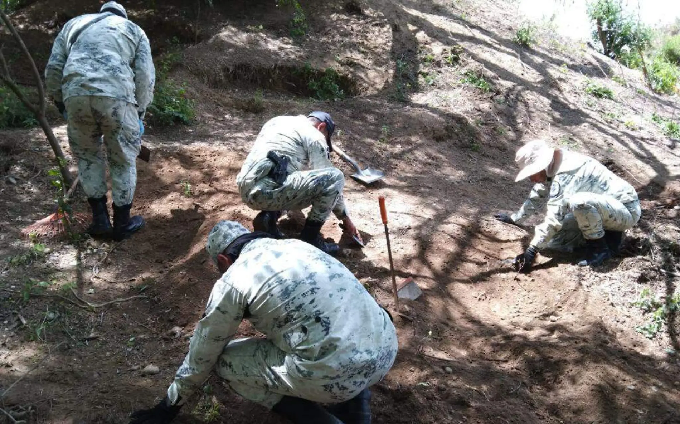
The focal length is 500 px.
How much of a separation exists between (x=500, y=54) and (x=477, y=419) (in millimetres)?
7799

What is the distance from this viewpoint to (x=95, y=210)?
4195 mm

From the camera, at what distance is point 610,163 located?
23.4 ft

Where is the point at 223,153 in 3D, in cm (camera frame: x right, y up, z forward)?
(-129, 65, 561)

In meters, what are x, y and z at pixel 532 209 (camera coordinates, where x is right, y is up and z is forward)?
(1.91, 0.02, 5.00)

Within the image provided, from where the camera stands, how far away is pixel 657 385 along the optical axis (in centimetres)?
325

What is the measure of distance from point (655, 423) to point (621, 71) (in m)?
9.24

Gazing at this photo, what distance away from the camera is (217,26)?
324 inches

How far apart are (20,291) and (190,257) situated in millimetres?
1176

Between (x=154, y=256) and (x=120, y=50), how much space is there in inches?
65.5

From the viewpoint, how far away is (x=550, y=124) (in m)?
8.02

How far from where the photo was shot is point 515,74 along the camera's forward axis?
8875 millimetres

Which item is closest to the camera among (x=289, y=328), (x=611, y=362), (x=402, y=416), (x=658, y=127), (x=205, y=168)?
(x=289, y=328)

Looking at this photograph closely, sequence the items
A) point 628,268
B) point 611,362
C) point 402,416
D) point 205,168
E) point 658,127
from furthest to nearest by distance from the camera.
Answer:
point 658,127, point 205,168, point 628,268, point 611,362, point 402,416

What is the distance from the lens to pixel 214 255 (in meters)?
2.56

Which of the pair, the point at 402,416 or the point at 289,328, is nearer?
the point at 289,328

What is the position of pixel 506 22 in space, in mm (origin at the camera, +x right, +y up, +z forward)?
(3551, 4027, 10711)

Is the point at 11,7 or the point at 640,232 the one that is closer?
the point at 640,232

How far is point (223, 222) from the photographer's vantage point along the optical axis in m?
2.62

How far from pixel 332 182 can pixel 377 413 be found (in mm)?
1795

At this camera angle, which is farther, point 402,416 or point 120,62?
point 120,62

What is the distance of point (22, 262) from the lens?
371 cm

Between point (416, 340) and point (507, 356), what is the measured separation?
2.16 ft
